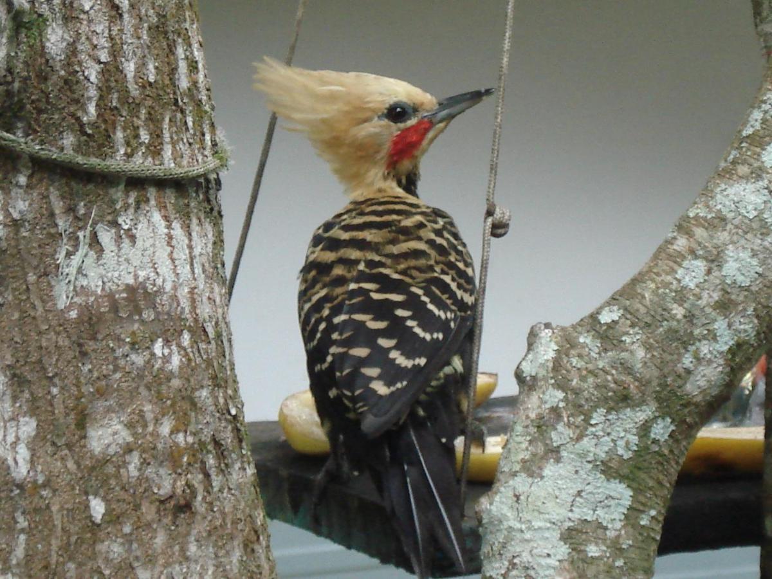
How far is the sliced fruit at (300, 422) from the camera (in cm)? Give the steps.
Edges: (291, 394), (313, 455)
Actual size ≈ 2.9 cm
Size in pixels = sqrt((313 - 291)^2 + (455 - 394)^2) = 65 px
Focal length ≈ 6540 px
Depth = focal length * actual size / size in pixels = 6540 * 2.9 / 65 = 291.8 cm
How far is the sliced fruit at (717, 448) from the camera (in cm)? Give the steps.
Edges: (686, 453), (764, 452)
Actual size ≈ 3.4 cm
Size in pixels = sqrt((764 - 686)^2 + (453 - 452)^2) = 78 px
Depth = focal length * actual size / size in pixels = 6540 * 3.4 / 78 = 285.1 cm
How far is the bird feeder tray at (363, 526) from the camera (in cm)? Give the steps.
Edges: (262, 504), (764, 462)
Actual size ≈ 21.9 cm
Size in pixels = sqrt((764 - 262)^2 + (504 - 462)^2) = 504 px
Depth = focal length * actual size / size in pixels = 6540 * 21.9 / 504 = 284.2 cm
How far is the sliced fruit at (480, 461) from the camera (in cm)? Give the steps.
Edges: (454, 444), (505, 444)
Actual size ≈ 2.2 cm
Size in pixels = 505 - 454 = 51 px
Depth = focal length * actual size / size in pixels = 6540 * 2.2 / 51 = 282.1 cm
